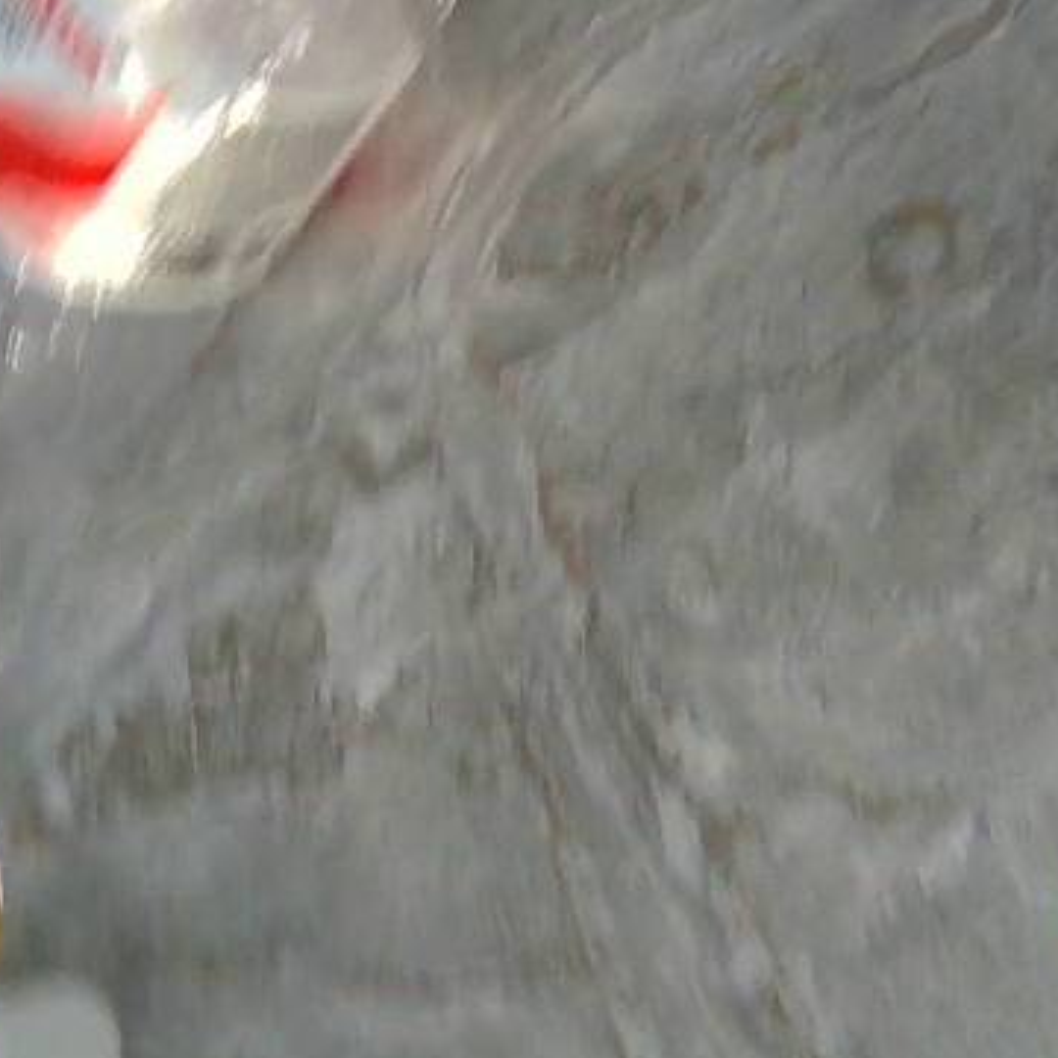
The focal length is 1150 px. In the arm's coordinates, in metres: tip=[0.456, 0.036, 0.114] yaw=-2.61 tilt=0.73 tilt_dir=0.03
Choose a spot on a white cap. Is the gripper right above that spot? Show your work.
White cap: at (45, 1038)
Spot straight below the gripper: (920, 606)
Error right in the image ~ -0.186 m
Error up in the image ~ -0.124 m
Image right, in the arm's axes = (cos(yaw), sin(yaw)) = (cos(-2.61), sin(-2.61)) = (-0.862, -0.507)
Image up, in the arm's axes = (-sin(yaw), cos(yaw)) = (0.507, -0.862)
Move = error right * image right + error up * image up = -0.186 * (-0.862, -0.507) + (-0.124) * (0.507, -0.862) = (0.097, 0.201) m
Target = tip + move = (0.456, 0.036) + (0.097, 0.201) = (0.553, 0.237) m
Distance to move = sqrt(0.097**2 + 0.201**2) = 0.223 m
Lined up (within 0.02 m)? 0.223 >= 0.02, so no
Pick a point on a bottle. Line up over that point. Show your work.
Bottle: at (157, 45)
Spot straight below the gripper: (920, 606)
Error right in the image ~ -0.076 m
Error up in the image ~ 0.078 m
Image right, in the arm's axes = (cos(yaw), sin(yaw)) = (cos(-2.61), sin(-2.61)) = (-0.862, -0.507)
Image up, in the arm's axes = (-sin(yaw), cos(yaw)) = (0.507, -0.862)
Move = error right * image right + error up * image up = -0.076 * (-0.862, -0.507) + 0.078 * (0.507, -0.862) = (0.105, -0.029) m
Target = tip + move = (0.456, 0.036) + (0.105, -0.029) = (0.561, 0.007) m
Distance to move = sqrt(0.105**2 + (-0.029)**2) = 0.109 m
Lined up before moving (within 0.02 m)? 0.109 >= 0.02, so no
